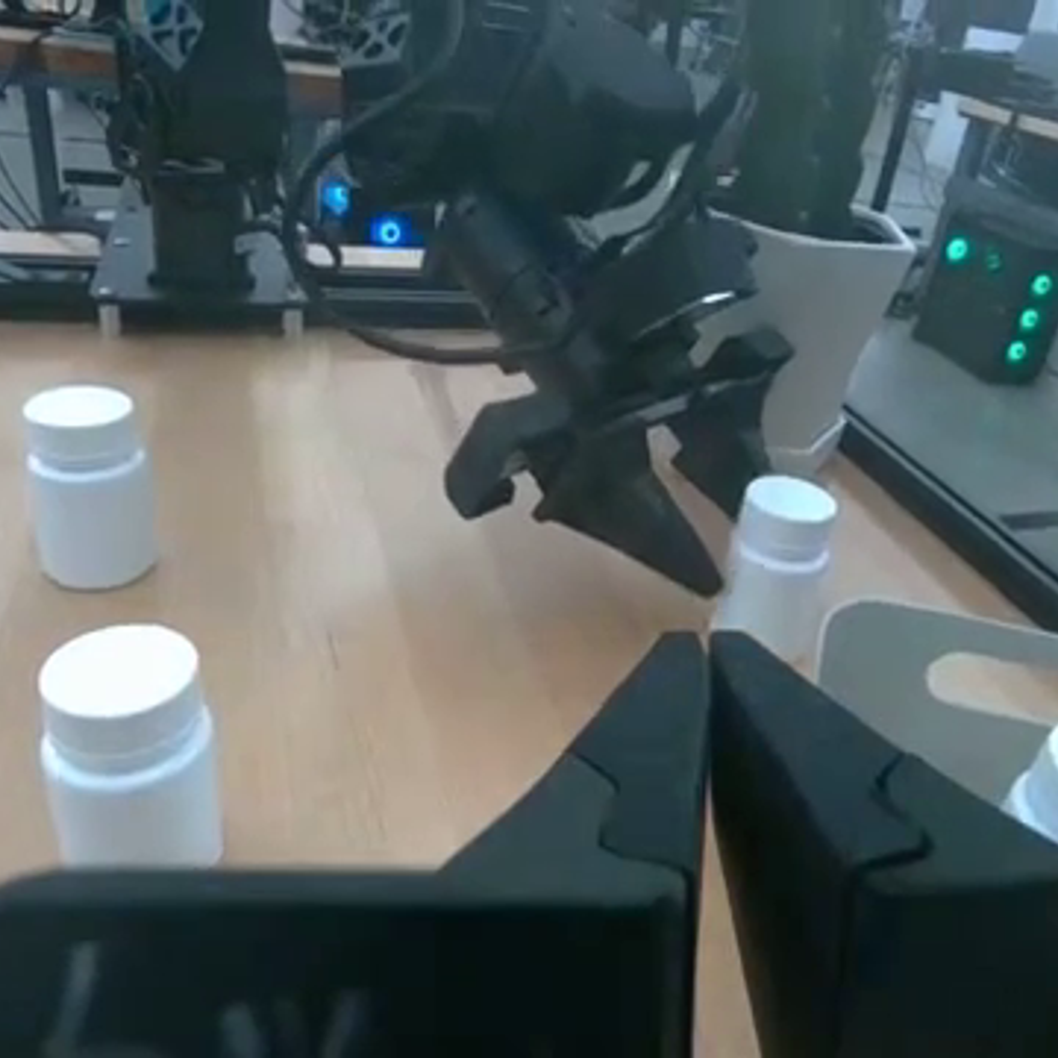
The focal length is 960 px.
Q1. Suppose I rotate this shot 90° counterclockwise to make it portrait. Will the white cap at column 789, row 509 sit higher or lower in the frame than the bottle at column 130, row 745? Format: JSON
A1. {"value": "higher"}

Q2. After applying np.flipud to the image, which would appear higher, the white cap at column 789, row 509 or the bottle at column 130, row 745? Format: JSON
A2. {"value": "the bottle"}

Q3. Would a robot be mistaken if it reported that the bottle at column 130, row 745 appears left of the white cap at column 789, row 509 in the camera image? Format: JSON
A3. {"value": "no"}

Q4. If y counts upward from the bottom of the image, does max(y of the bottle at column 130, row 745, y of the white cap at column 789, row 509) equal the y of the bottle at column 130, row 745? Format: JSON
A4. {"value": "no"}

